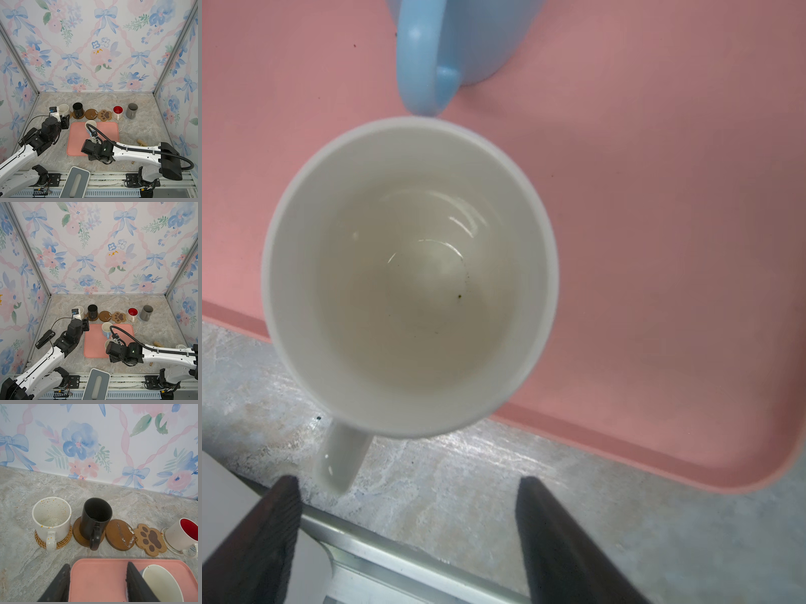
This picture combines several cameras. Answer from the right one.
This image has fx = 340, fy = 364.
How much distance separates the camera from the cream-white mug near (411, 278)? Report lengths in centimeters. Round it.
19 centimeters.
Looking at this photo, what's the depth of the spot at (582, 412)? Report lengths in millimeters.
207 millimeters.
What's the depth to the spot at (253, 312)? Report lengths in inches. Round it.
The spot at (253, 312) sits about 7 inches away.
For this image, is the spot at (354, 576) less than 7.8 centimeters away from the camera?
No
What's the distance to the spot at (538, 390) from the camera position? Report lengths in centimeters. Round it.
I'd say 20 centimeters.
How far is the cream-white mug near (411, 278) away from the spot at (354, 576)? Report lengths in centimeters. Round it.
Straight line: 17 centimeters.
